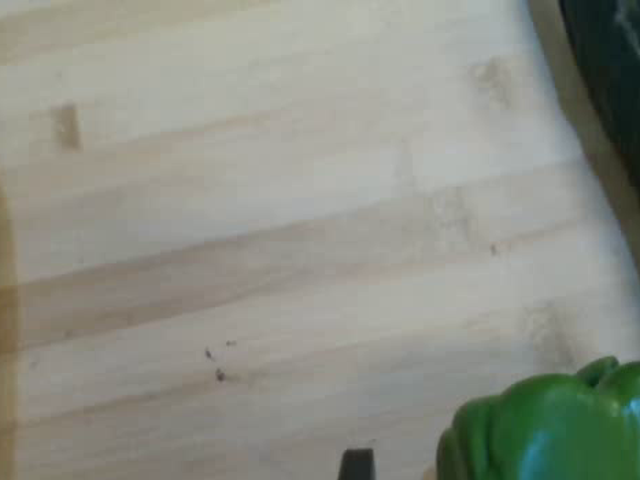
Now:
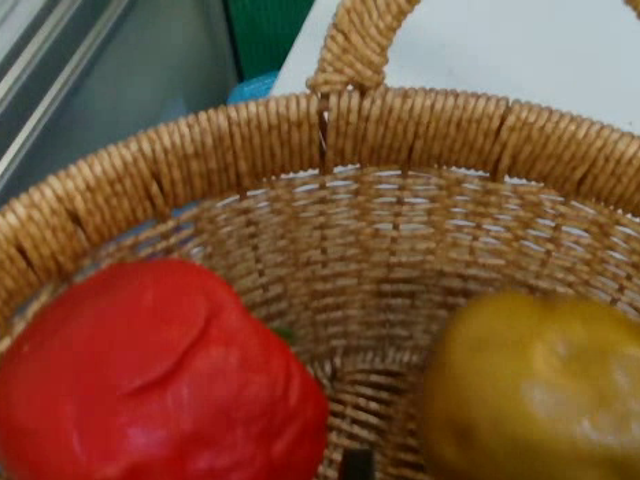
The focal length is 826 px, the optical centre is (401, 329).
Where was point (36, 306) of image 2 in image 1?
out of view
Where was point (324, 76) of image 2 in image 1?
out of view
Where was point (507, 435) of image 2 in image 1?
out of view
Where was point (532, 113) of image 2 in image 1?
out of view
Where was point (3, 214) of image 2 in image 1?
out of view
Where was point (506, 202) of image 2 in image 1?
out of view
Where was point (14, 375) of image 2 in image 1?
out of view
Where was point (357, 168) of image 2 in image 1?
out of view
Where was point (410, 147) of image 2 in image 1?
out of view
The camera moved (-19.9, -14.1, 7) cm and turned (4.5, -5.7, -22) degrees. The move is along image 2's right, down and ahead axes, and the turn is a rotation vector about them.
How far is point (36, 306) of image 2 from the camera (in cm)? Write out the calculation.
Same point in image 1: out of view, so can't triangulate
Depth ≈ 20.9 cm
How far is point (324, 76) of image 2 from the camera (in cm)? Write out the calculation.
Same point in image 1: out of view, so can't triangulate
Depth ≈ 21.5 cm
